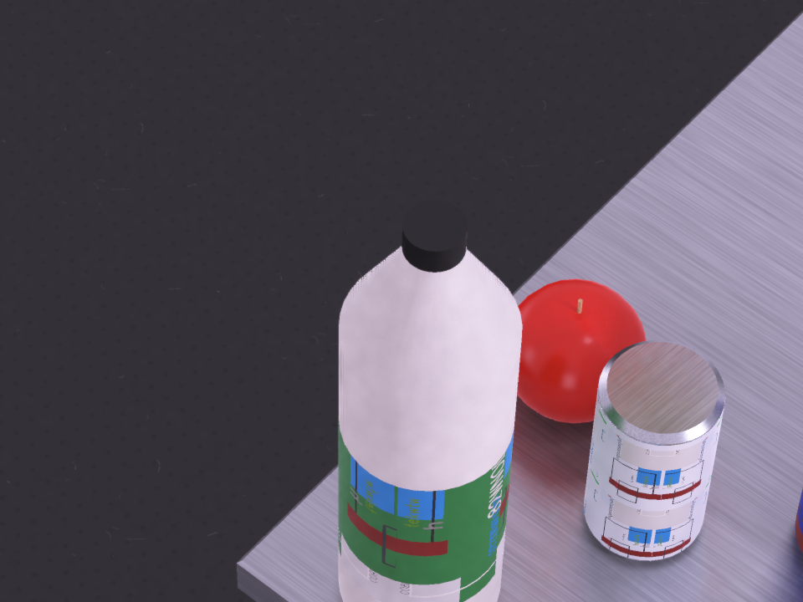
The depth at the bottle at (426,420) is 4.7 feet.
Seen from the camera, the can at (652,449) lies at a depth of 5.1 feet.
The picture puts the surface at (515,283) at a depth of 9.4 feet.
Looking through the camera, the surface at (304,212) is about 9.5 feet away.
